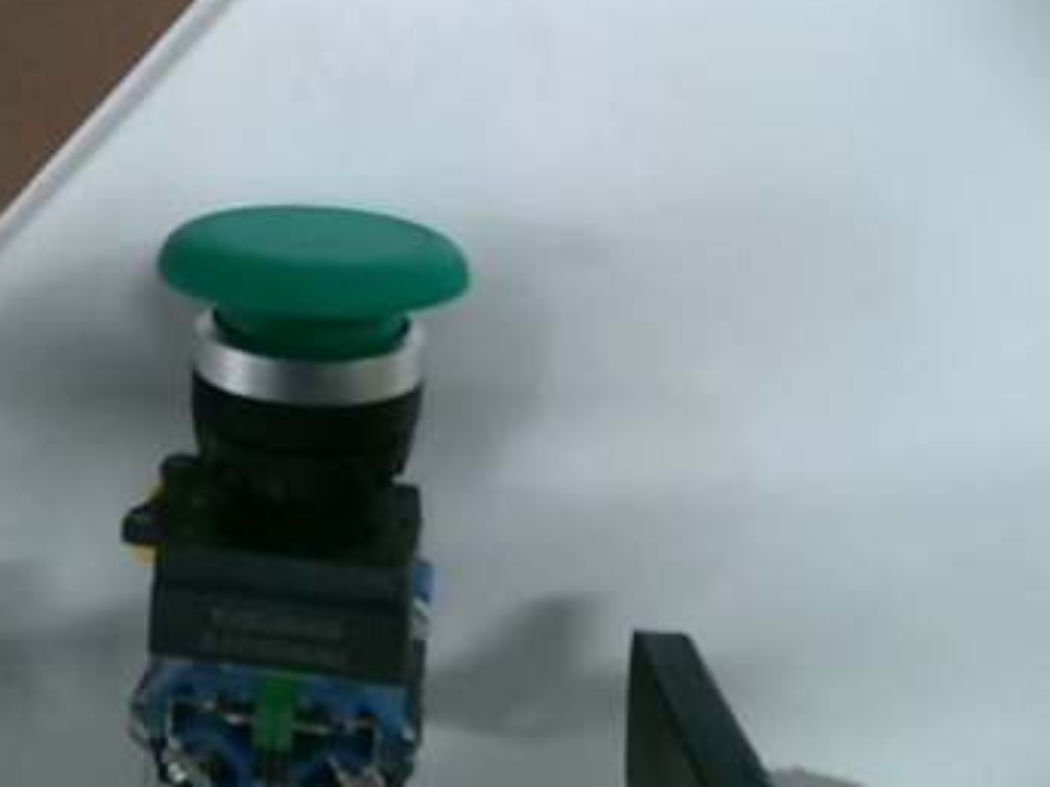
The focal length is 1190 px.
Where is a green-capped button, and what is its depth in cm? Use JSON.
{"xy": [307, 283], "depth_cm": 15.9}
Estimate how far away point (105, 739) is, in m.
0.21
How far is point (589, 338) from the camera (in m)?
0.19
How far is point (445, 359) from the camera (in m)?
0.19
